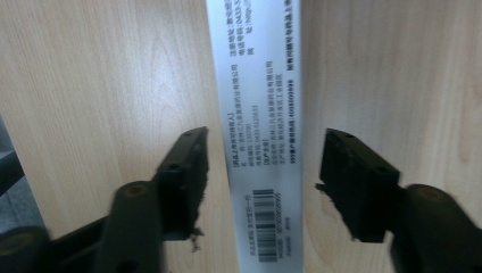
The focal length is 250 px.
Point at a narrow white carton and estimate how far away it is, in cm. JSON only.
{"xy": [258, 131], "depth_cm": 8.8}
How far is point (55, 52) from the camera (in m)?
0.169
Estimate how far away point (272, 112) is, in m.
0.086
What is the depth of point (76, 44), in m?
0.167
